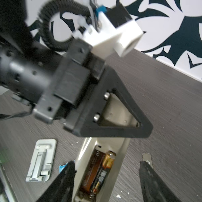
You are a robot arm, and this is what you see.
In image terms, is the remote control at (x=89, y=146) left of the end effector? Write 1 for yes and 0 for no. 1
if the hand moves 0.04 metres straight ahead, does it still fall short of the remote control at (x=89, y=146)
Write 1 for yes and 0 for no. 0
